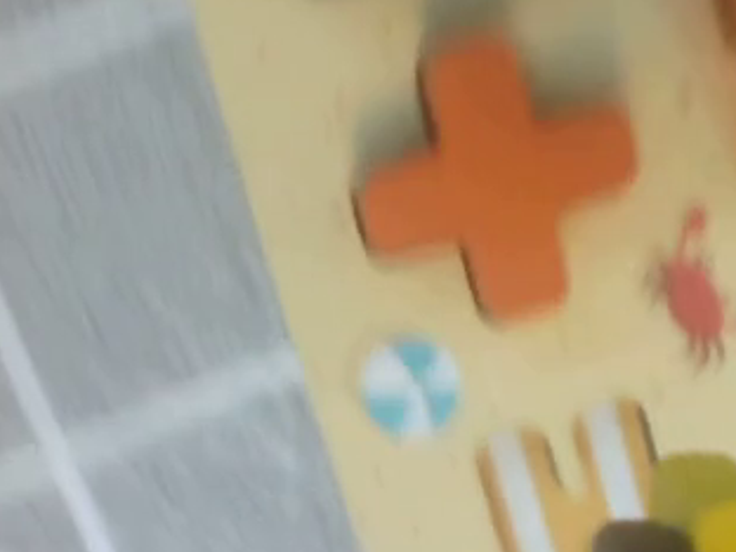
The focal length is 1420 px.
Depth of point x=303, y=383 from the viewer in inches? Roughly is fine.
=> 8 inches.
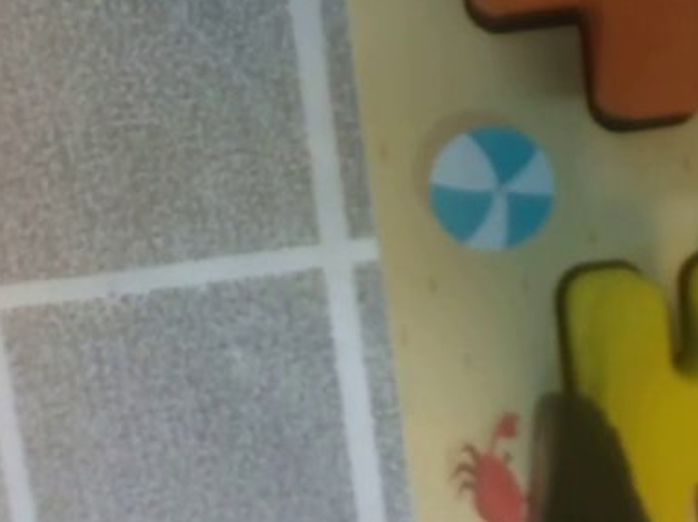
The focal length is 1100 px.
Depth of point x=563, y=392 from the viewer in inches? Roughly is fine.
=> 5 inches.
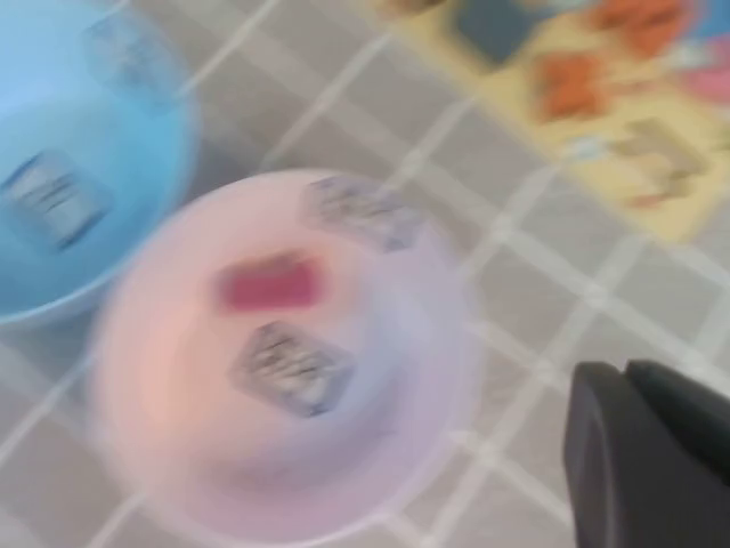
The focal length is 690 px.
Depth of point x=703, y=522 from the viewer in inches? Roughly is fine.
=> 3 inches.
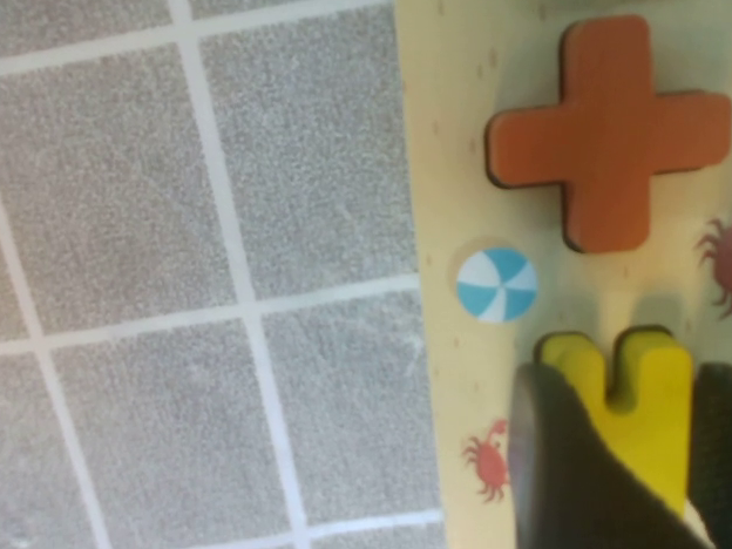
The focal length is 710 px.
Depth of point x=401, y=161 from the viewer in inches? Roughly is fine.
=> 5 inches.
